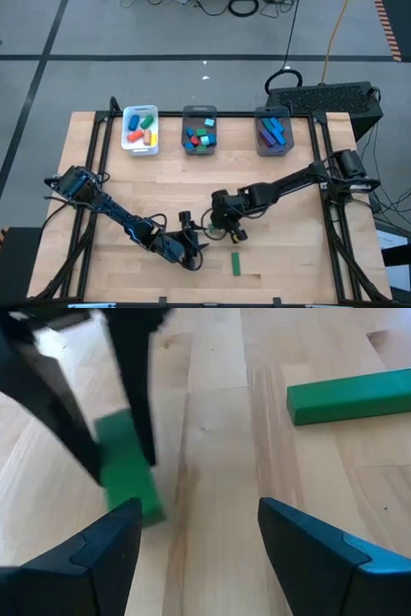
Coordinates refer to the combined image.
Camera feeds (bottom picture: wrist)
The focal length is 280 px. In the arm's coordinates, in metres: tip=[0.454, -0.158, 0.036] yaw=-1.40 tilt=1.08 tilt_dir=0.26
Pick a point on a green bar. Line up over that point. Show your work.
Green bar: at (364, 393)
Going straight down, the gripper lands at: (206, 554)
Gap right in the picture ≈ 0.101 m
Gap up in the picture ≈ 0.082 m
Picture right, in the arm's axes = (cos(yaw), sin(yaw)) = (cos(-1.40), sin(-1.40)) = (0.170, -0.985)
Picture up, in the arm's axes = (-sin(yaw), cos(yaw)) = (0.985, 0.170)
Move = gap right × picture right + gap up × picture up = 0.101 × (0.170, -0.985) + 0.082 × (0.985, 0.170) = (0.098, -0.086) m
Goal = tip + move = (0.454, -0.158) + (0.098, -0.086) = (0.552, -0.244) m
Distance to move = √(0.098² + (-0.086)²) = 0.130 m
Lined up before the move (within 0.02 m)? 0.130 ≥ 0.02, so no
